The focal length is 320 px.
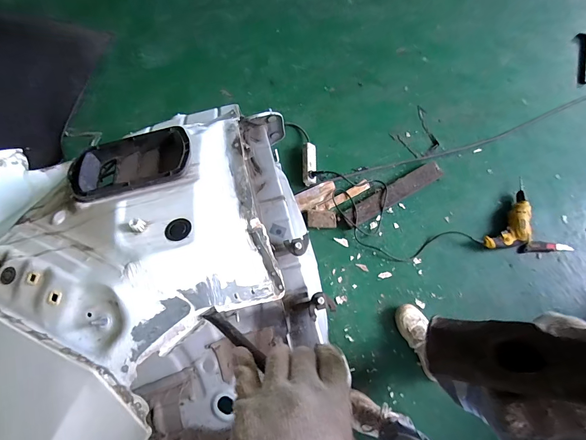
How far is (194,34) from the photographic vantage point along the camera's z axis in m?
1.56

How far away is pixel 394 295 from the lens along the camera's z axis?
3.858 ft

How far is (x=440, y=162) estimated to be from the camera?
134.6 cm

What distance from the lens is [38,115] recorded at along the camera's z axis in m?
1.38

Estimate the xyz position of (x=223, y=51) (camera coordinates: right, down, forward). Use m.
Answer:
(-0.337, -0.819, 1.551)

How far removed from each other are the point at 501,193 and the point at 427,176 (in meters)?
0.32

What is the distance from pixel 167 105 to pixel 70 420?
1.34 m

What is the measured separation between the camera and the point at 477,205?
4.265ft

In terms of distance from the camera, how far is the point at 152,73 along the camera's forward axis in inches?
57.45

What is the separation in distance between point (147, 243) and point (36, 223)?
21.7cm

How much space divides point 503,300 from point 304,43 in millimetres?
1475

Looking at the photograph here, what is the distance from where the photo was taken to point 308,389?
24.4 centimetres

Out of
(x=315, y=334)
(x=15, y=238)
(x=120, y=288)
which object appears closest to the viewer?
(x=120, y=288)

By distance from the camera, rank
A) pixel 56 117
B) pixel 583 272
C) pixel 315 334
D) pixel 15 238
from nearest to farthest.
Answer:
pixel 15 238 → pixel 315 334 → pixel 583 272 → pixel 56 117

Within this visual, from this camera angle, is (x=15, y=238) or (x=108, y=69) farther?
(x=108, y=69)

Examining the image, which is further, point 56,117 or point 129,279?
point 56,117

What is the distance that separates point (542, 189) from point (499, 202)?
0.603 feet

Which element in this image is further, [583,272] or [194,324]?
[583,272]

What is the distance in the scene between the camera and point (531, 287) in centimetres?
116.0

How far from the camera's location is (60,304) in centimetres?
36.9

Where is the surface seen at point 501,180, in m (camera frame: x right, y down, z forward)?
(0.870, -0.166, 1.333)

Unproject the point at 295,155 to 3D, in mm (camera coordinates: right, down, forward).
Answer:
(10, -276, 1364)

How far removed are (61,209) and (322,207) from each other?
2.994 ft
